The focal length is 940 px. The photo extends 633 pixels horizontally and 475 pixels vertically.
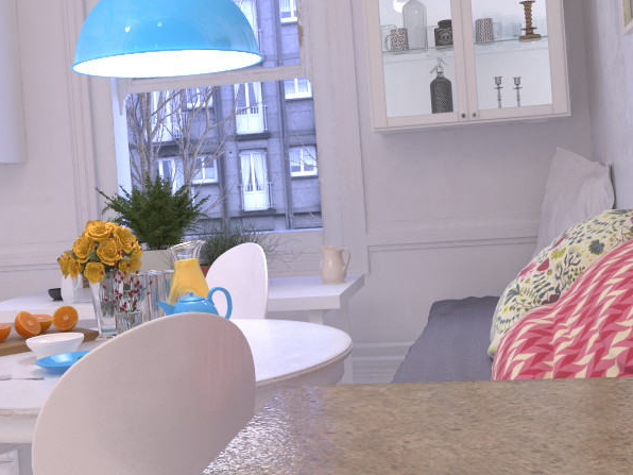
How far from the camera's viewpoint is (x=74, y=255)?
8.77 ft

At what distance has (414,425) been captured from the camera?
2.42 feet

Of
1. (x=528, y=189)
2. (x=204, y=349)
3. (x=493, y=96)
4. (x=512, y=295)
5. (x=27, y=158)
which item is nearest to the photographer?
(x=204, y=349)

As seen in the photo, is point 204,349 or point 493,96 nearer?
point 204,349

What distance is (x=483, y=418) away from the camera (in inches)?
29.4

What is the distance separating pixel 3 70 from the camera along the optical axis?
4.52 metres

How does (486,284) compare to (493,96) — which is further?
(486,284)

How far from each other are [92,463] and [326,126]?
319 cm

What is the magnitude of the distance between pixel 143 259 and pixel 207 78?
1113 millimetres

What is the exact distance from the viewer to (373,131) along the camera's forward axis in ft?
13.2

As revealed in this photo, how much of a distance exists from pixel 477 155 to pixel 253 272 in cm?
155

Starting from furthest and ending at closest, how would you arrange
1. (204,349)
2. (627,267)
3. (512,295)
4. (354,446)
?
1. (512,295)
2. (627,267)
3. (204,349)
4. (354,446)

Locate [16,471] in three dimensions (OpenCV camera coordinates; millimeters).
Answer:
(-874, 679, 2763)

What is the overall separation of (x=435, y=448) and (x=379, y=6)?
3.49 metres

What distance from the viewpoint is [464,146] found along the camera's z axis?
434cm

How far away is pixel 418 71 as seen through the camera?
156 inches

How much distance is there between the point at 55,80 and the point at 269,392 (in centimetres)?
310

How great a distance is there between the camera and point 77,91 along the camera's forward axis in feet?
15.2

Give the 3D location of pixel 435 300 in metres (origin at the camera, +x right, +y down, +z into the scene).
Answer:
(0.55, 0.29, 4.41)

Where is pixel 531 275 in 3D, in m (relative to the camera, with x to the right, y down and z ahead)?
(0.56, 0.10, 2.47)

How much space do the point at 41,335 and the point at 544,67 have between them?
2.31 metres

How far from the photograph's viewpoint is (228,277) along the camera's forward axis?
332 centimetres

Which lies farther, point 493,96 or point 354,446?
point 493,96
